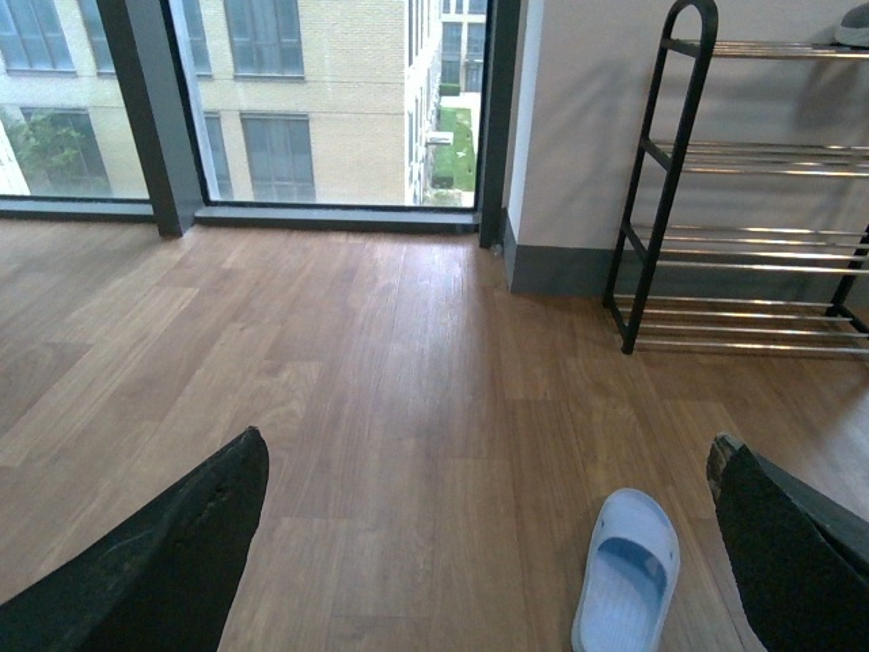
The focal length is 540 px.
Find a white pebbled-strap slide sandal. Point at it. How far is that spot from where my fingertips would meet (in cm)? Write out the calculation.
Where the fingertips would meet: pixel (481, 447), depth ≈ 10.2 cm
White pebbled-strap slide sandal: pixel (632, 569), depth ≈ 60.0 cm
Ahead = object depth - fingertip depth = 60.0 - 10.2 = 49.8 cm
Right of the fingertips ≈ 21.2 cm
Down from the fingertips ≈ 24.2 cm
Total distance = sqrt(ahead^2 + right^2 + down^2) = sqrt(49.8^2 + 21.2^2 + 24.2^2) = 59.3 cm
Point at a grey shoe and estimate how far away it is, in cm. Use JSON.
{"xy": [849, 34], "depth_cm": 81.8}
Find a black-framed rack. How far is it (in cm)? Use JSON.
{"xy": [758, 322], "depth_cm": 115.8}
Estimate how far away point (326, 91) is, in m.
1.473
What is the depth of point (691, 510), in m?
0.703
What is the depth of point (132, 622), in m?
0.063
